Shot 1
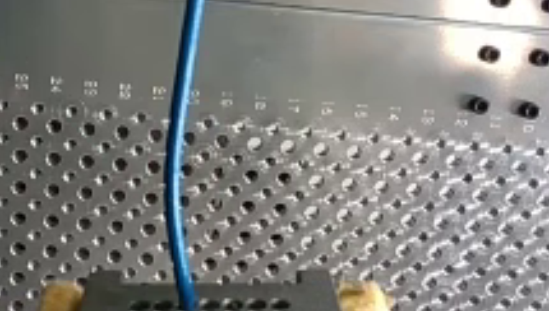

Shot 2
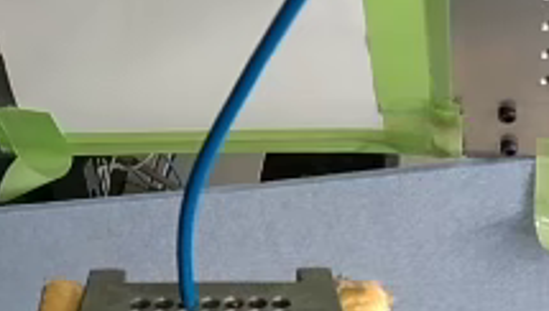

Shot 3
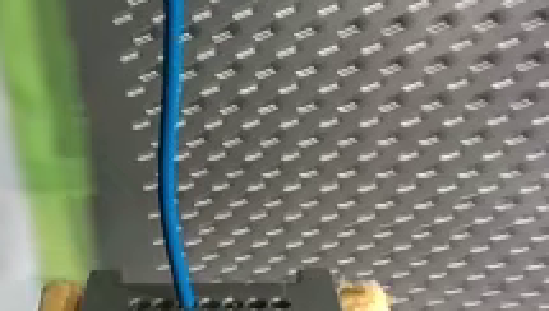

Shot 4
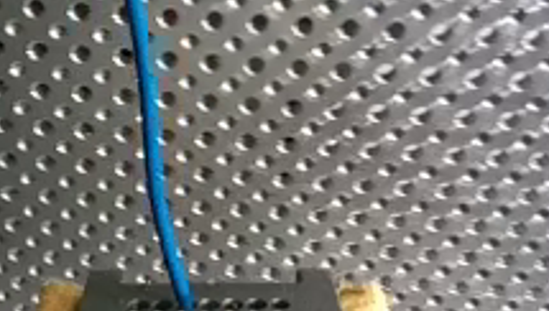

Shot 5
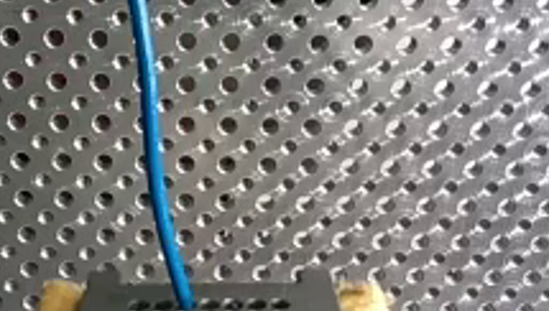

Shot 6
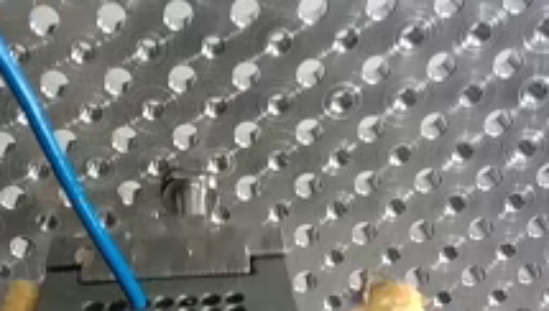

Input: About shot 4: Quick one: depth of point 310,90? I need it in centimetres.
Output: 35.3 cm
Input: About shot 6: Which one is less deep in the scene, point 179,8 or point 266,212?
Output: point 179,8
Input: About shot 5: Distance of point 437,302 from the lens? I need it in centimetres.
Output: 39.4 cm
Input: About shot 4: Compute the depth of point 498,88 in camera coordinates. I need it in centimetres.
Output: 34.9 cm
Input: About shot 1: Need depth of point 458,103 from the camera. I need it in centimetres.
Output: 46.1 cm
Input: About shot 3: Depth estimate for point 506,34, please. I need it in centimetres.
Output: 35.8 cm
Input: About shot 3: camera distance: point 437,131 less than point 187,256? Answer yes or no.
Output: yes
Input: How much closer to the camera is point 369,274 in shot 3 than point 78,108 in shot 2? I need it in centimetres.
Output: 7.5 cm
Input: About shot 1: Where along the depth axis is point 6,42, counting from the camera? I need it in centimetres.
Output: 41.6 cm
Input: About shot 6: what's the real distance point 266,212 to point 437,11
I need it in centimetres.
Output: 8.8 cm
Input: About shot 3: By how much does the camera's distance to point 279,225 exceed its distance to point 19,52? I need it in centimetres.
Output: 5.7 cm
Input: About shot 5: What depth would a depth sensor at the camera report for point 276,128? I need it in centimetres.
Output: 35.9 cm
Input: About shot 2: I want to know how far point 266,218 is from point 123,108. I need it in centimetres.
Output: 12.5 cm
